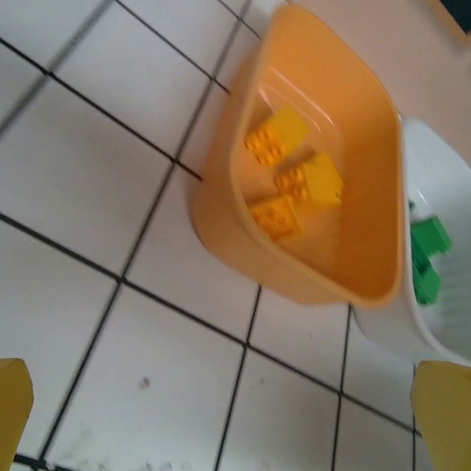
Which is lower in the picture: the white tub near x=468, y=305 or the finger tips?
the finger tips
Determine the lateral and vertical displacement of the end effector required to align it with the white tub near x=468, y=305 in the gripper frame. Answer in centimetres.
25.9cm to the right, 16.8cm down
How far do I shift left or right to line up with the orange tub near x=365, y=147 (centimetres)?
14.5cm to the right
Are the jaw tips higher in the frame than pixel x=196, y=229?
no
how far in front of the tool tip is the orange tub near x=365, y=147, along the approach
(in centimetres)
31.5cm
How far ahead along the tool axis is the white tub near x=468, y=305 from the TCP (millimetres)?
259mm
